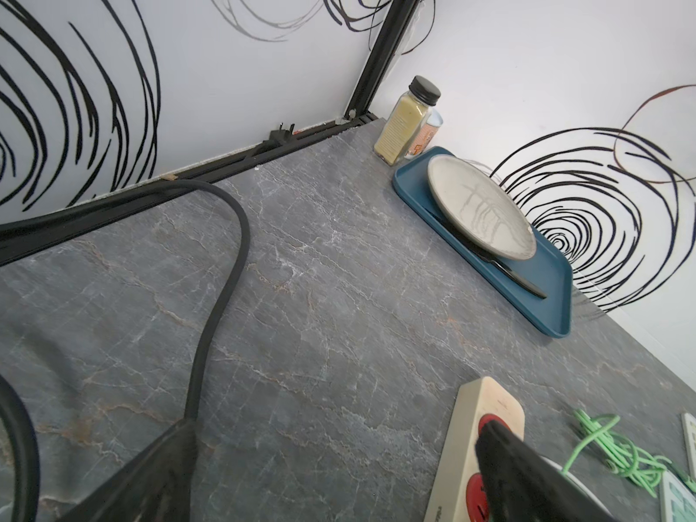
point (81, 153) depth estimate: 9.1 inches
sensor-to-point (499, 491) distance: 3.3 inches
point (240, 317) depth from viewpoint: 8.5 inches
closest to lens, point (272, 36) or point (432, 367): point (432, 367)
depth of point (510, 255): 15.7 inches
camera depth of point (5, 186): 8.0 inches
